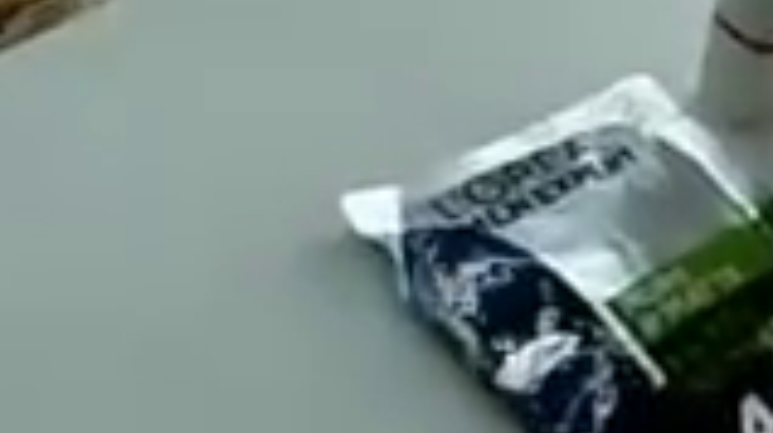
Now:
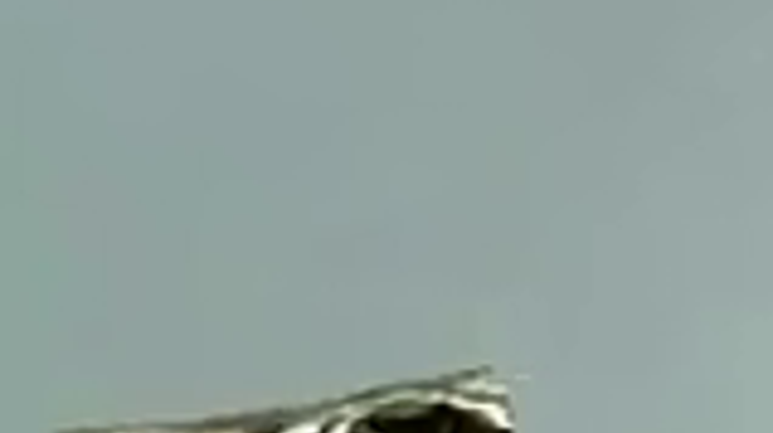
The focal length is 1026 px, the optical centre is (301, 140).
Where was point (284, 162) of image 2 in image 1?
out of view
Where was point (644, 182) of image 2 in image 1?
out of view
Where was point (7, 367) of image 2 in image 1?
out of view
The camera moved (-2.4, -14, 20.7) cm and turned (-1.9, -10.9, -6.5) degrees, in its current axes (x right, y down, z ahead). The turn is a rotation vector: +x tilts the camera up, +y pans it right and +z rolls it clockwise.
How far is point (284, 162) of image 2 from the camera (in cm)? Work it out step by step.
Match in image 1: out of view, so can't triangulate
Estimated depth ≈ 22.3 cm
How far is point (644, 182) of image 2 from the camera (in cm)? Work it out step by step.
Match in image 1: out of view, so can't triangulate
Estimated depth ≈ 21.4 cm
